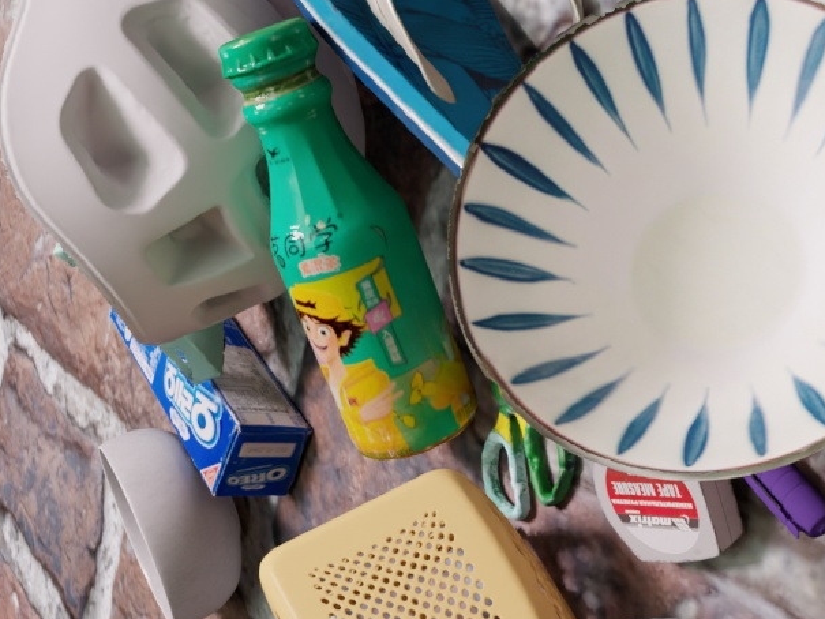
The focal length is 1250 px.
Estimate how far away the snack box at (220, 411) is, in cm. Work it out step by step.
Edge pixels: (116, 312), (230, 496)
True size: about 14.7 cm
Size in pixels = sqrt((230 - 116)^2 + (496 - 312)^2) = 216 px
Depth = focal length * true size / size in pixels = 1250 * 14.7 / 216 = 85.1 cm
